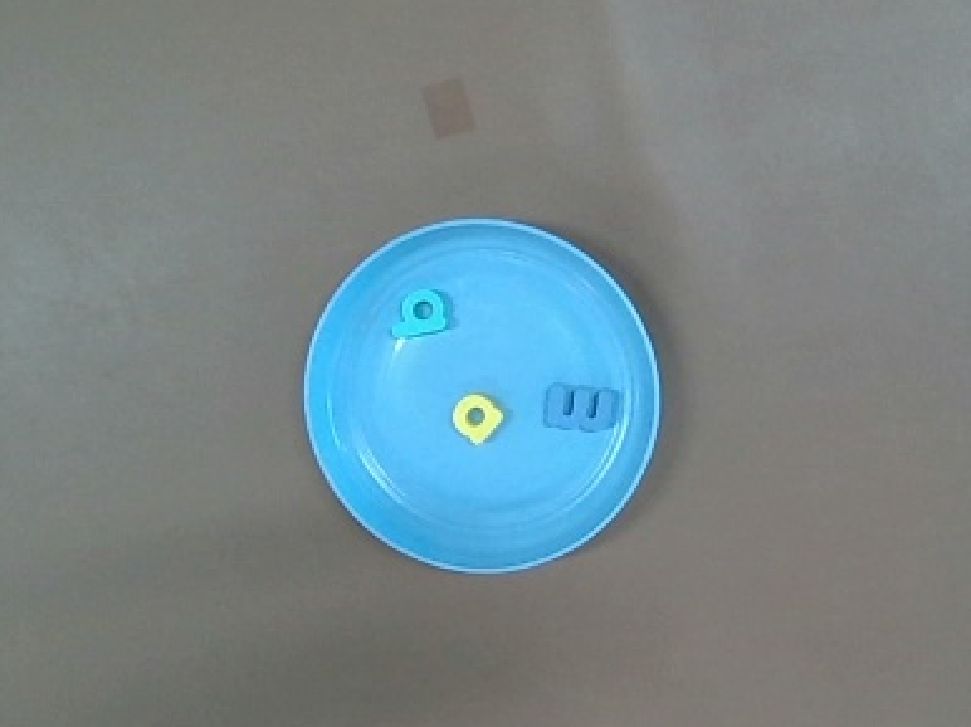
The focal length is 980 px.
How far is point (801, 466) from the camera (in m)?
0.567
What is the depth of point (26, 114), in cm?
54.9
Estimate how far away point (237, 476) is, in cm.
57.2
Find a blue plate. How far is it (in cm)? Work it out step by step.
Pixel: (494, 310)
Endpoints: (355, 270), (608, 523)
Size in the image = sqrt((608 - 355)**2 + (523 - 270)**2) = 358 px
Physical size ~ 19.8 cm
Distance from the camera = focal length * physical size / size in the image = 980 * 19.8 / 358 = 54.2 cm
